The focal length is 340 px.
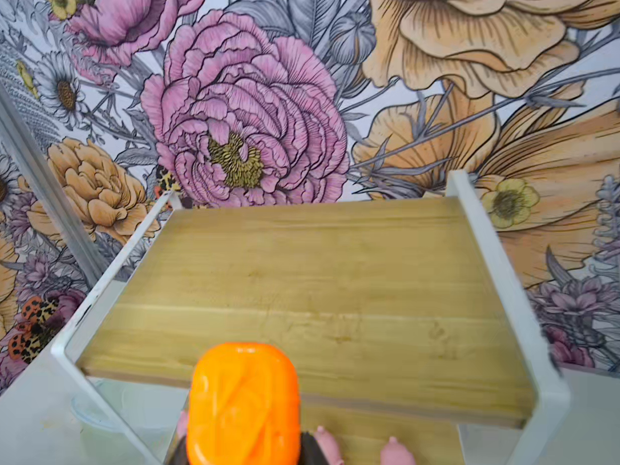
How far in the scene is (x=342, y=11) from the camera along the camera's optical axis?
407 millimetres

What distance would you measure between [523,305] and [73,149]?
2.463 feet

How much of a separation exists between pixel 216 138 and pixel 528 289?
50.3 cm

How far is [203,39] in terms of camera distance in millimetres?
455

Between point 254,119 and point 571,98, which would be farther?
point 254,119

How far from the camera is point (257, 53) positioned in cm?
45.0

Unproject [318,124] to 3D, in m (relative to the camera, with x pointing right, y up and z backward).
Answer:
(0.007, 0.135, -0.482)

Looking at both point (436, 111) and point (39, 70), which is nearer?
point (436, 111)

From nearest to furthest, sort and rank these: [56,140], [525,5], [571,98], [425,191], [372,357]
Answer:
[372,357]
[525,5]
[571,98]
[425,191]
[56,140]

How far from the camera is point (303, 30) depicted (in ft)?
1.395

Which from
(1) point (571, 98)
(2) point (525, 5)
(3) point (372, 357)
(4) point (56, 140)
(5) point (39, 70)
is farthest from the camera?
(4) point (56, 140)

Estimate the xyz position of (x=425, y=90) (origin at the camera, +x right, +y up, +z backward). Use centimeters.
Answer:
(12.6, 14.9, -43.1)

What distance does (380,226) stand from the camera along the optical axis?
12.39 inches

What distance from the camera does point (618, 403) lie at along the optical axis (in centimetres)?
53.1

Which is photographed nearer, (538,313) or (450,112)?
(450,112)

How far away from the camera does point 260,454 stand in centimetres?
6.7

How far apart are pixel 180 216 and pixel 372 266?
21.3 centimetres

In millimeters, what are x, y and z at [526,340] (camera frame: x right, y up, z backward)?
(106, -52, -190)

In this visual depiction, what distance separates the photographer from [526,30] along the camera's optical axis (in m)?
0.384

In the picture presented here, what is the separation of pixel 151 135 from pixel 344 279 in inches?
18.13

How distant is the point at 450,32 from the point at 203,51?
299 mm

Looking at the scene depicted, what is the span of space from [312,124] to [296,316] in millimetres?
310

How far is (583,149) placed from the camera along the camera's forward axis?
429 millimetres
